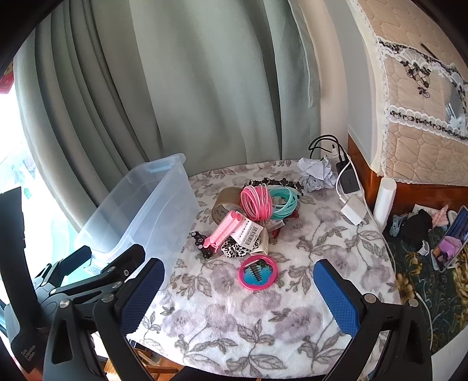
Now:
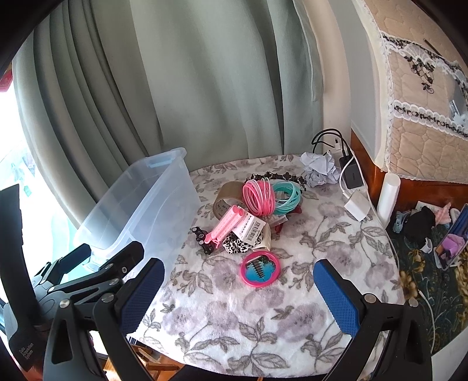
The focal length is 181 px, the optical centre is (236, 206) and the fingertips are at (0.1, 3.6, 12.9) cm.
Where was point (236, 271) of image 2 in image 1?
[234, 275]
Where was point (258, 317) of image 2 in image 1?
[256, 319]
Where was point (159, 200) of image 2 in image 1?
[160, 204]
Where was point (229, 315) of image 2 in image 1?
[228, 317]
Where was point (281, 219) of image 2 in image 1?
[278, 223]
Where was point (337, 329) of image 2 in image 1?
[335, 331]
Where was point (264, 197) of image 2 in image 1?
[261, 202]
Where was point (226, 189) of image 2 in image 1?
[224, 194]
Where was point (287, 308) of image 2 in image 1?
[284, 310]
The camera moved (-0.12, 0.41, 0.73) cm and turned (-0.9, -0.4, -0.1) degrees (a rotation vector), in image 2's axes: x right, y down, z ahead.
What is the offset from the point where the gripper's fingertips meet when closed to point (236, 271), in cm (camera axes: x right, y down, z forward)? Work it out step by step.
Match in image 1: (234, 275)
Lens distortion: small
Without the rotation = (234, 275) rotated by (0.9, 0.4, 0.1) degrees = (235, 272)
Parallax in x = 235 - 236 = -1 px, too small to triangulate
Depth by eye ≈ 31.7 cm
Right of the camera ≈ -0.1 cm
Down from the camera ≈ 11.9 cm
Offset = (right, down, depth) - fingertips = (-0.1, 11.9, 31.7) - (0.1, 3.6, 12.9) = (-0.2, 8.3, 18.8) cm
Between the fingers? no
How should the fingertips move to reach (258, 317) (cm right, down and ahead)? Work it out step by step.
Match in image 1: (256, 319)
Lens distortion: too large to triangulate
Depth by eye ≈ 24.6 cm
Right of the camera ≈ 3.4 cm
Down from the camera ≈ 17.4 cm
Offset = (right, down, depth) - fingertips = (3.4, 17.4, 24.6) - (0.1, 3.6, 12.9) = (3.3, 13.8, 11.7) cm
Between the fingers? no
